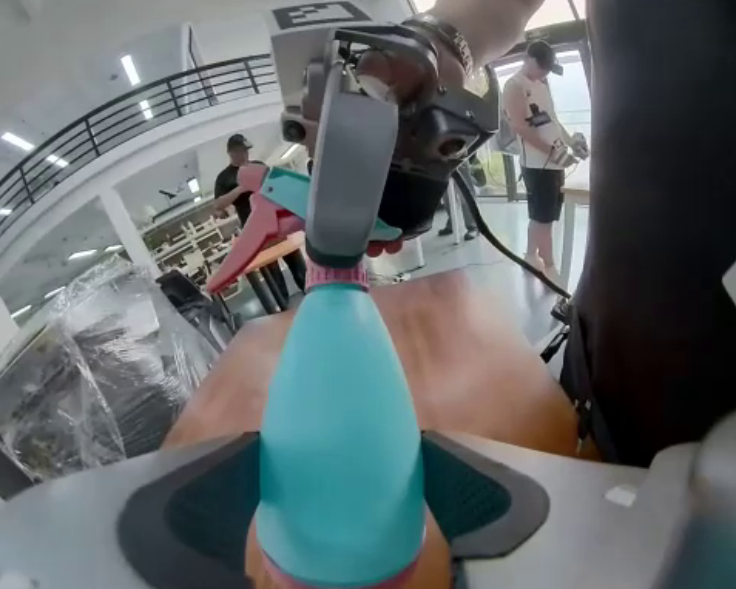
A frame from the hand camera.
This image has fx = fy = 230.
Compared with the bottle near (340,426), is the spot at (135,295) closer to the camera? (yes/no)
no
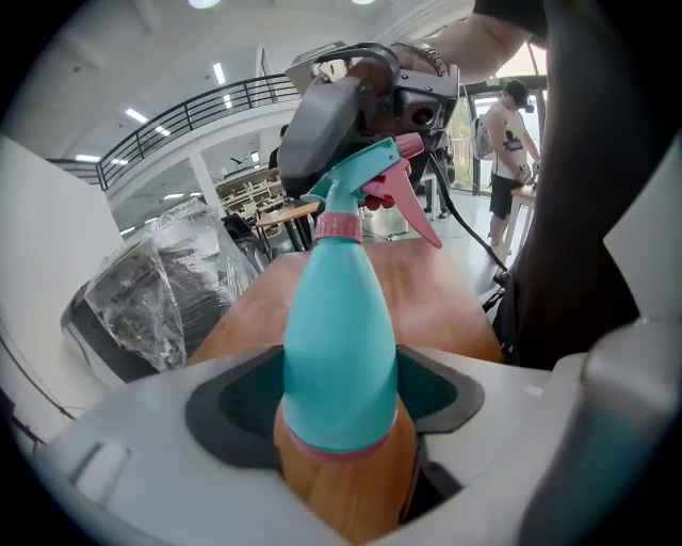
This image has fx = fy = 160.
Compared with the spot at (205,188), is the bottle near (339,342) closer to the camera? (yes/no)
yes
